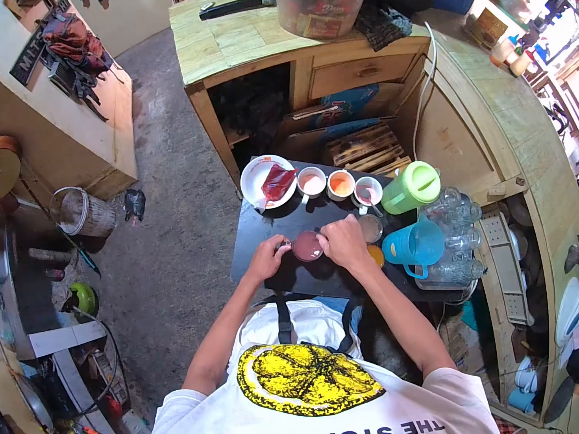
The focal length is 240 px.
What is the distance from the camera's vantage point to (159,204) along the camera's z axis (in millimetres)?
1424

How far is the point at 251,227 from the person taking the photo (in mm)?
708

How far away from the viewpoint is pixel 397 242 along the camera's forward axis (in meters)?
0.588

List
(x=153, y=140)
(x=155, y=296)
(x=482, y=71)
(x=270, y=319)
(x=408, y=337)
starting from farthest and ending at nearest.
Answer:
(x=153, y=140) > (x=155, y=296) > (x=482, y=71) > (x=270, y=319) > (x=408, y=337)

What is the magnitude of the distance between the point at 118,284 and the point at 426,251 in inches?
68.29

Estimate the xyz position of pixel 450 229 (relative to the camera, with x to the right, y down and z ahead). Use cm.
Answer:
(55.7, 4.3, 70.8)

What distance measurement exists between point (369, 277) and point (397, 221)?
1.179ft

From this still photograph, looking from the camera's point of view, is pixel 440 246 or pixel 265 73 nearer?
pixel 440 246

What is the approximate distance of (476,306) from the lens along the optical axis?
1.059 meters

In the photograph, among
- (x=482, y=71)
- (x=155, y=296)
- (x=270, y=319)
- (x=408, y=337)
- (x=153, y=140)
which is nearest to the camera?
(x=408, y=337)

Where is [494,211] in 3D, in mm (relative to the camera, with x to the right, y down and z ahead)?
(739, -23, 643)

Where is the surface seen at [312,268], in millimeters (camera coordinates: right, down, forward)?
(67, 147, 682)

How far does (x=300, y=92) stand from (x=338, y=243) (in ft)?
1.590

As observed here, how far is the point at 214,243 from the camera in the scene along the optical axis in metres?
1.402

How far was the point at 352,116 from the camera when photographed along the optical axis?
36.56 inches

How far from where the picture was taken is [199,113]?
0.579m

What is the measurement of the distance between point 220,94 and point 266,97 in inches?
5.44

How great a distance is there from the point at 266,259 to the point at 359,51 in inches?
24.74

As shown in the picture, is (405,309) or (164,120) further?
(164,120)

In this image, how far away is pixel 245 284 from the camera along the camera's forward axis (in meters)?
0.524

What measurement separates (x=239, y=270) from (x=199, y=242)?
0.830 metres

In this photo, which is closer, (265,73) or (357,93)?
(265,73)

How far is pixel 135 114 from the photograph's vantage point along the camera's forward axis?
61.57 inches
